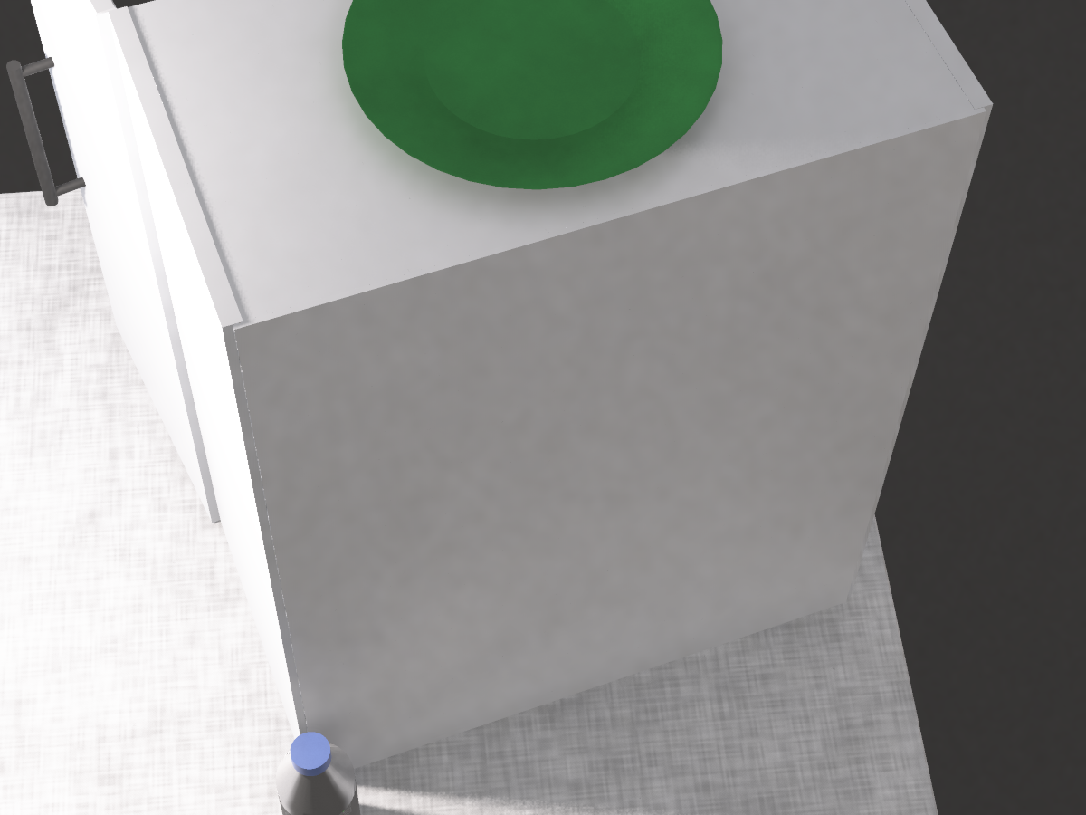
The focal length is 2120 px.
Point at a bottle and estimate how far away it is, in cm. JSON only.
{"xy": [317, 779], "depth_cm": 158.4}
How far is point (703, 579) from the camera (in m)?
1.69
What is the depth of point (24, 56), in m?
3.31
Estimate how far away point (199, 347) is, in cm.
144.2
